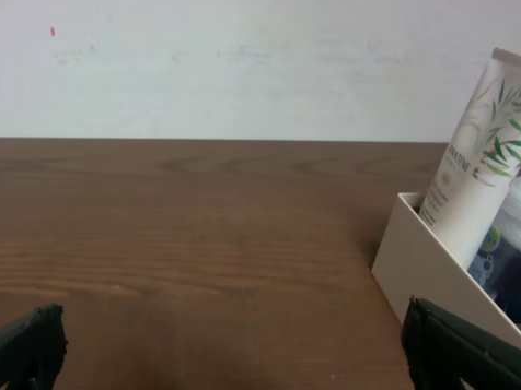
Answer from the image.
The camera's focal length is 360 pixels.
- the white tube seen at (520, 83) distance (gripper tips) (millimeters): 233
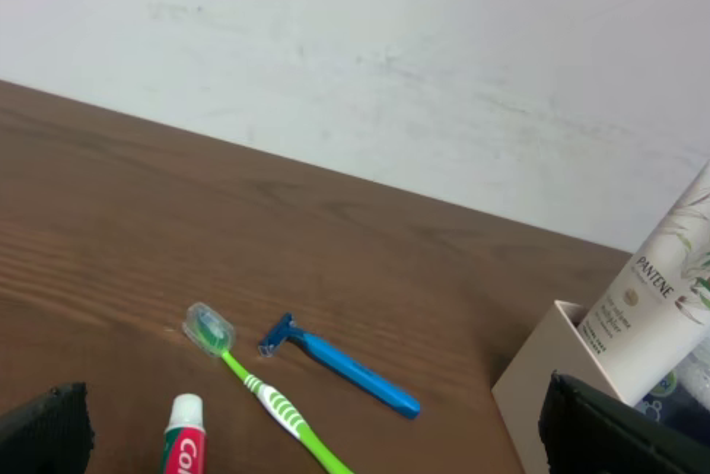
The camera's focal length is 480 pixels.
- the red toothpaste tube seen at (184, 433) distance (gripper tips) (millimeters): 170
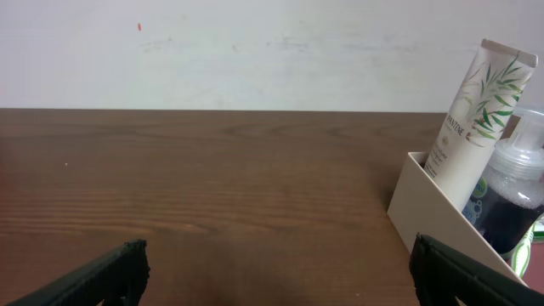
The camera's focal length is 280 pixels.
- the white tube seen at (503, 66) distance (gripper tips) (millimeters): 233
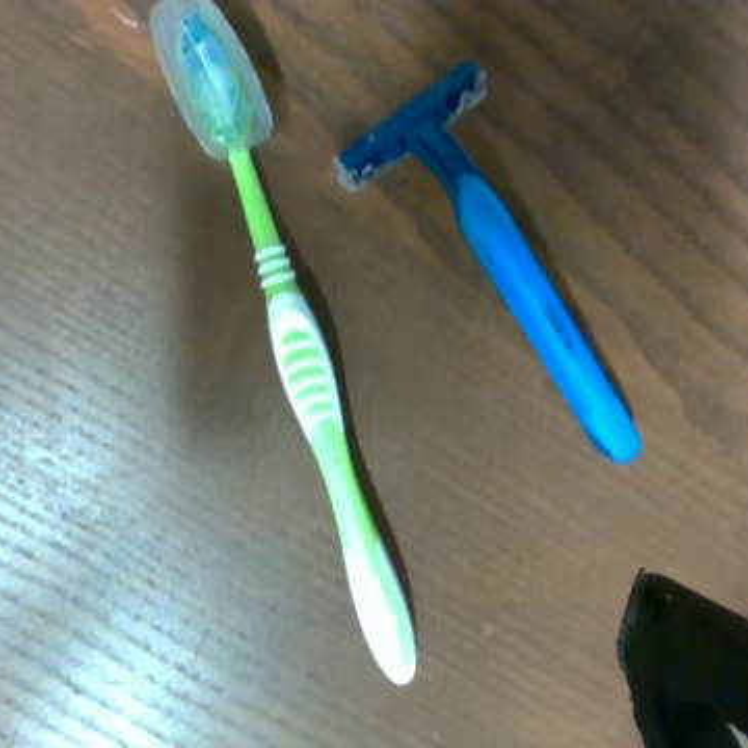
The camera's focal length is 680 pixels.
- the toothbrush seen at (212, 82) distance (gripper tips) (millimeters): 121
